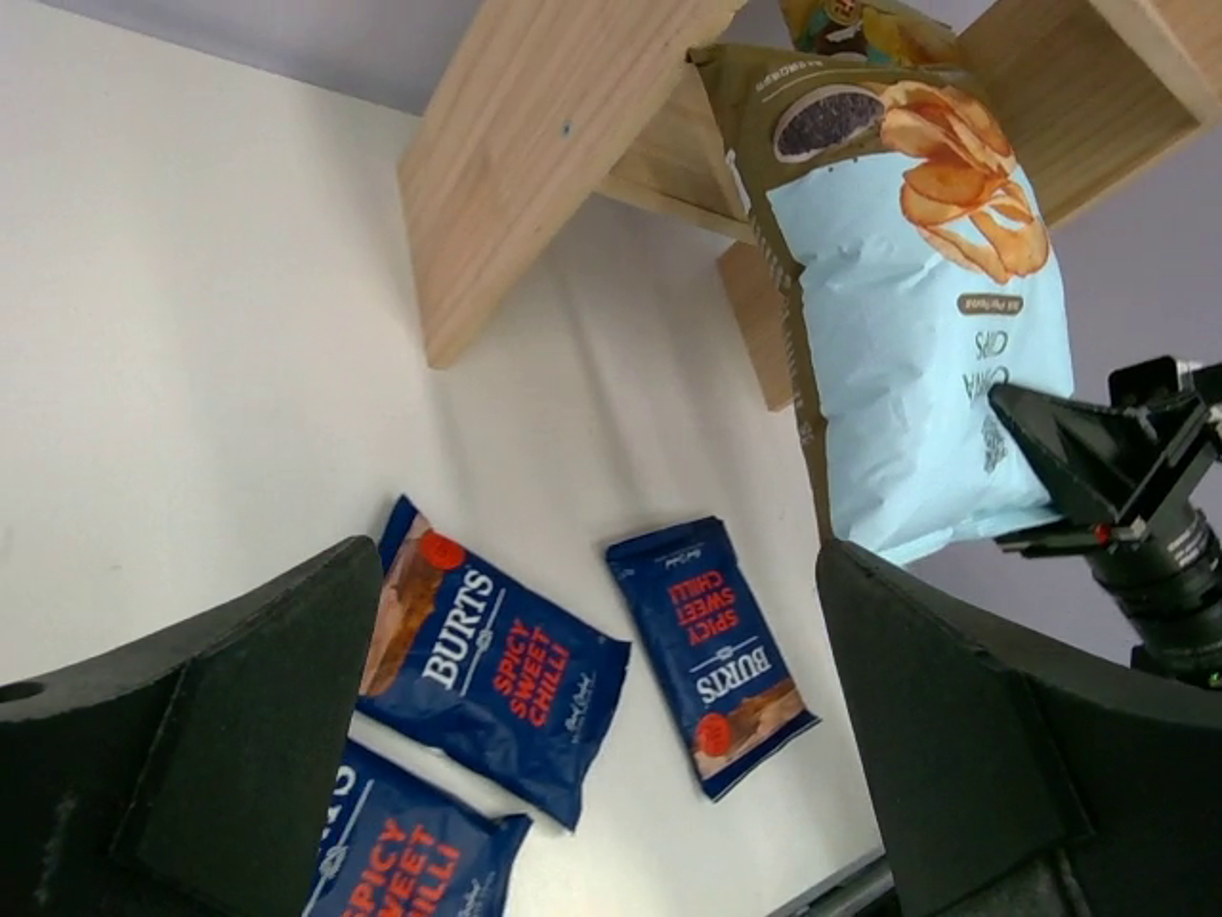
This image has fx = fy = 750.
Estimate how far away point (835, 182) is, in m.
0.319
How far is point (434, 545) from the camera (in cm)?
46.6
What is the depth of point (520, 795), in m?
0.440
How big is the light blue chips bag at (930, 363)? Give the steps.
Real size ≈ 23.3 cm
Edge pixels: (848, 61), (978, 537)
Size in the image = sqrt((978 - 848)^2 + (537 - 61)^2) = 493 px
